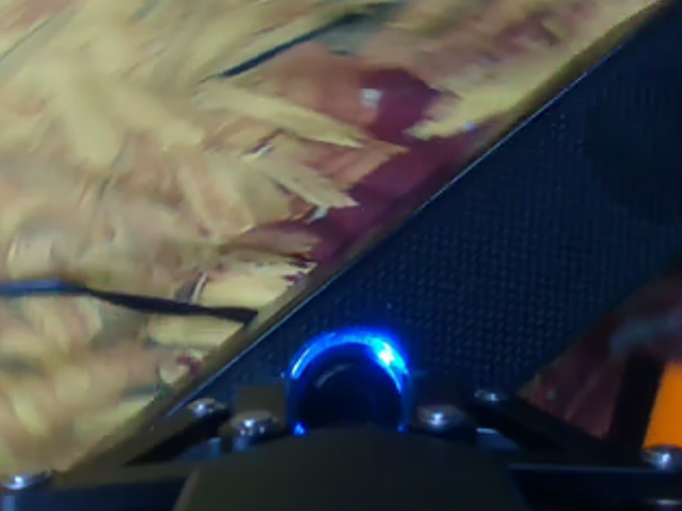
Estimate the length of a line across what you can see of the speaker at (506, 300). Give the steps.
Physical size: about 5.7 cm
Opposite edges: (426, 201), (552, 358)
Size in the image = sqrt((552 - 426)^2 + (358 - 201)^2) = 201 px
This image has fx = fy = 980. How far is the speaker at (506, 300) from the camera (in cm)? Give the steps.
Distance from the camera = focal length * physical size / size in the image = 980 * 5.7 / 201 = 27.8 cm
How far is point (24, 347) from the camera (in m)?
0.309
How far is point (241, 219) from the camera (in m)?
0.320
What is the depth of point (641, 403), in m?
0.323
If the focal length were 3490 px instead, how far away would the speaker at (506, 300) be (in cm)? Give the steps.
Distance from the camera = focal length * physical size / size in the image = 3490 * 5.7 / 201 = 99.0 cm
